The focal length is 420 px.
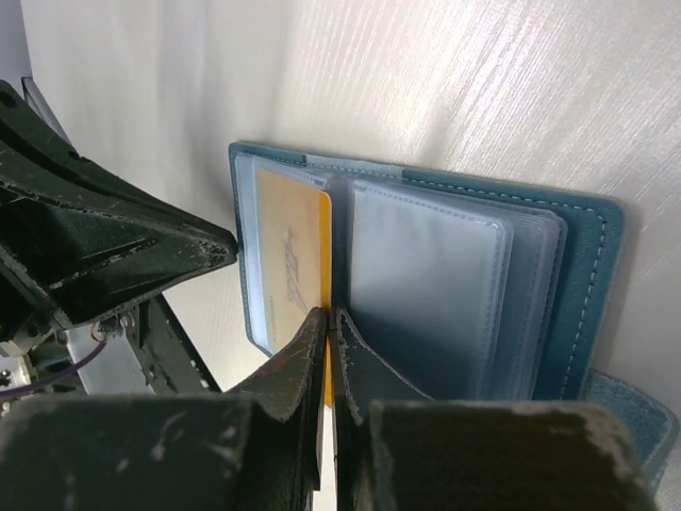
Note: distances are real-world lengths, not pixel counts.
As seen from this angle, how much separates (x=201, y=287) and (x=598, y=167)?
0.766 feet

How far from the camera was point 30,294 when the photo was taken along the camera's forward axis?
17.5 cm

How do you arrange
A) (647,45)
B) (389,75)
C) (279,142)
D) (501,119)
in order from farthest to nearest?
(279,142) > (389,75) > (501,119) > (647,45)

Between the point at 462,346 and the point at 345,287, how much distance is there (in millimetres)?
47

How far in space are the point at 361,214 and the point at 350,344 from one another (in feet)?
0.134

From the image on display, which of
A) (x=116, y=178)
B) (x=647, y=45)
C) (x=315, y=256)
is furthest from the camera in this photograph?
(x=116, y=178)

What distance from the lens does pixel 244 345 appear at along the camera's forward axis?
24.1 cm

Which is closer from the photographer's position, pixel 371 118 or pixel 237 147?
pixel 371 118

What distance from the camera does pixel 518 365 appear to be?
0.100m

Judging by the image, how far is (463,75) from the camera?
4.13 inches

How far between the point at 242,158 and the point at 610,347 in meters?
0.148

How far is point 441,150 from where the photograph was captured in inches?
4.52

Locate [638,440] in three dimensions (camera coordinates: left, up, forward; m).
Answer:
(-0.066, -0.040, 0.092)

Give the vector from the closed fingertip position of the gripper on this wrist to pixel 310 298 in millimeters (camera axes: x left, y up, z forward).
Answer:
(7, 6, 4)

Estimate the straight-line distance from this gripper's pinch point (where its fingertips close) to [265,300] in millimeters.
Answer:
47

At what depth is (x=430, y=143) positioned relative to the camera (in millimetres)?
117

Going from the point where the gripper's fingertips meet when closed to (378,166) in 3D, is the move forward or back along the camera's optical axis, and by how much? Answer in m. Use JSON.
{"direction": "back", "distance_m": 0.018}

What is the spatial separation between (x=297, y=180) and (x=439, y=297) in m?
0.066

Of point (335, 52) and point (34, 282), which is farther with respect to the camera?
point (34, 282)

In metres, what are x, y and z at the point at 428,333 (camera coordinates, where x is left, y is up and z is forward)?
(-0.024, -0.021, 0.115)

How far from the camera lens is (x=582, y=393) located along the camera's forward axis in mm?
98

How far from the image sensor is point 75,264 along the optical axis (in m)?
0.183

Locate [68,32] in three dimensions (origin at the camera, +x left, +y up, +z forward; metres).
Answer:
(0.228, 0.190, 0.346)

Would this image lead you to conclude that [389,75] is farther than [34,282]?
No

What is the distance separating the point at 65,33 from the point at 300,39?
0.327m

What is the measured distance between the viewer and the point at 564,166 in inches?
3.65

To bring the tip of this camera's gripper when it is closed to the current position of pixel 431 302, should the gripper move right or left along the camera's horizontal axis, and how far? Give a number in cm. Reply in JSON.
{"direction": "right", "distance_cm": 2.8}
